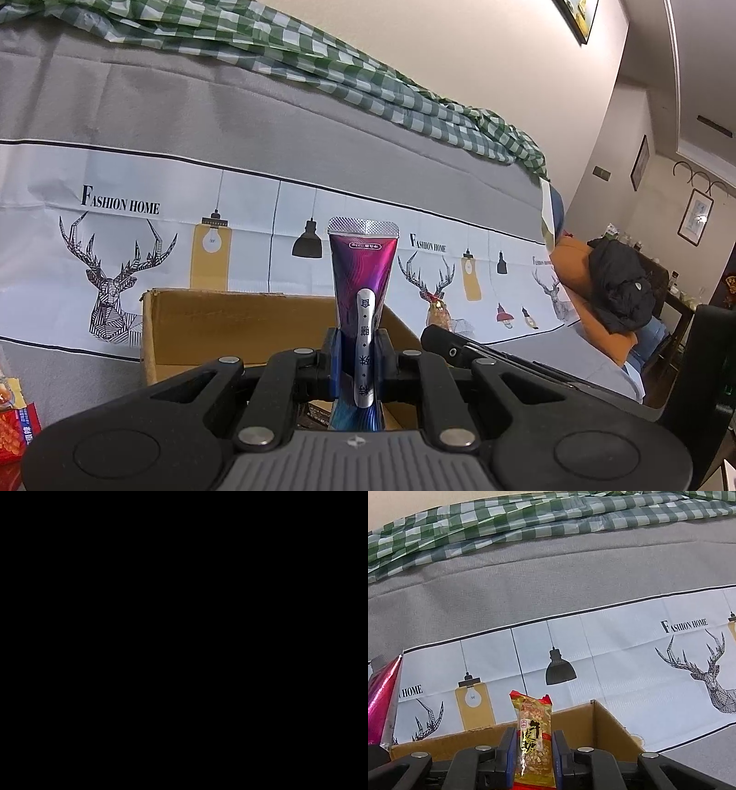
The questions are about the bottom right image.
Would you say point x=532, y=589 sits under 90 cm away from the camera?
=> yes
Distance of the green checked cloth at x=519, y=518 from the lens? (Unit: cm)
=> 55.9 cm
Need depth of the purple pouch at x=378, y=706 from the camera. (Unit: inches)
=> 5.3 in
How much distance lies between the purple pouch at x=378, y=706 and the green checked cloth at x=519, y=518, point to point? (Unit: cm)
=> 51.2 cm
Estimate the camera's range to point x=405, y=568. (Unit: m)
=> 0.508 m
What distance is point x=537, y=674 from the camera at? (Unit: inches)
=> 21.0 in
